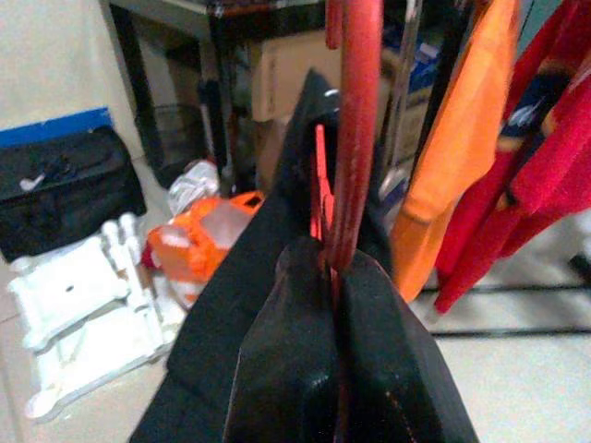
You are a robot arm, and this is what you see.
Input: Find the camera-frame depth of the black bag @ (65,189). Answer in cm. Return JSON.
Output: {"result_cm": 99.5}
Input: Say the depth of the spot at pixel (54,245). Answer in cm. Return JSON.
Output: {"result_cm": 102.6}
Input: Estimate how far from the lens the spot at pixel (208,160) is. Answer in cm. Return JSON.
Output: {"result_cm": 115.1}
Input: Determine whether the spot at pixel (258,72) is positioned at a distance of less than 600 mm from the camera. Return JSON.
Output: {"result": false}
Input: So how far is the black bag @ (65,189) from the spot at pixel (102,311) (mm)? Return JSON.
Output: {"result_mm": 354}
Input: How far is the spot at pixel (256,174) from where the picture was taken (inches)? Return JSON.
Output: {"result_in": 40.6}
